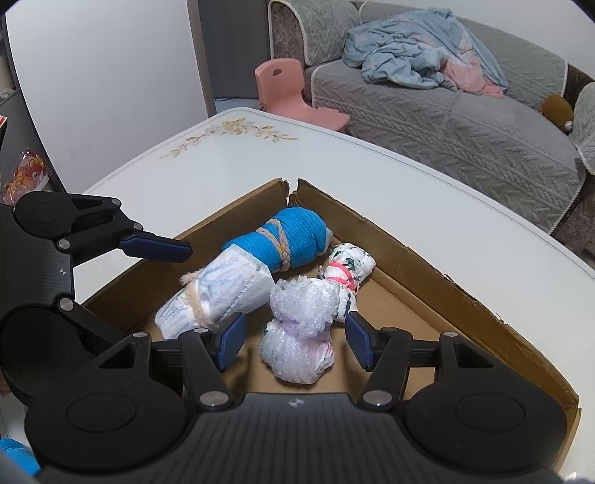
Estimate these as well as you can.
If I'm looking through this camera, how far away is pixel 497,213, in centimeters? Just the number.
28.0

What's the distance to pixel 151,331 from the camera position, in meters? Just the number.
0.204

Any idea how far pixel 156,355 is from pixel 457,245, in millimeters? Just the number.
279

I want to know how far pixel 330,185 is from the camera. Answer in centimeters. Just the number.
32.2

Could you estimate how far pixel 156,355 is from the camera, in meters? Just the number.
0.082

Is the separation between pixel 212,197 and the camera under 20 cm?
No.

